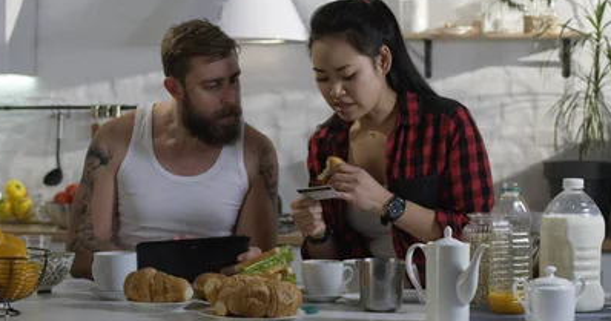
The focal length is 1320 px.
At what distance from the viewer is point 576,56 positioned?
18.3 ft

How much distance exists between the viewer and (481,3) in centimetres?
561

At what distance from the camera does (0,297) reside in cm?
266

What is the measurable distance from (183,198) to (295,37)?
2080 millimetres

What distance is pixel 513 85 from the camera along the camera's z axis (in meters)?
5.63

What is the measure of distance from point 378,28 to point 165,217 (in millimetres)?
771

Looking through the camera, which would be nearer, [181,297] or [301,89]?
[181,297]

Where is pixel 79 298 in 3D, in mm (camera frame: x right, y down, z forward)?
(-506, 308, 2940)

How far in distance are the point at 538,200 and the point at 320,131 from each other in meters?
2.18

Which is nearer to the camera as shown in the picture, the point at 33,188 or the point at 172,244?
the point at 172,244

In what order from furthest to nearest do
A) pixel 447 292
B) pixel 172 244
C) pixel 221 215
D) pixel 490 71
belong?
pixel 490 71 > pixel 221 215 > pixel 172 244 > pixel 447 292

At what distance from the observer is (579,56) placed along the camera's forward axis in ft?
18.3

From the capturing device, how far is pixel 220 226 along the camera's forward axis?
3.56 meters

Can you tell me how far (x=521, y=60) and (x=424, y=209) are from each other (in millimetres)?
2484

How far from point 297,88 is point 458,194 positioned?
248 cm

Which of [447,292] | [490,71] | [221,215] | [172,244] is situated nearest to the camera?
[447,292]

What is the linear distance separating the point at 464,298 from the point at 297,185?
326cm

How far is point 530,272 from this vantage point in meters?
2.78

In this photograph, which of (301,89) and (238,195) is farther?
(301,89)

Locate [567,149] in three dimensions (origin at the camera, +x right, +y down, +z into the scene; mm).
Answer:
(1111, -46, 5599)

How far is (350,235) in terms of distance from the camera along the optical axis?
3.46 metres

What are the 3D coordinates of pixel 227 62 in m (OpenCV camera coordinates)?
(-0.21, -0.27, 3.55)

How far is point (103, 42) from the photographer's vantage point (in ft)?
19.5
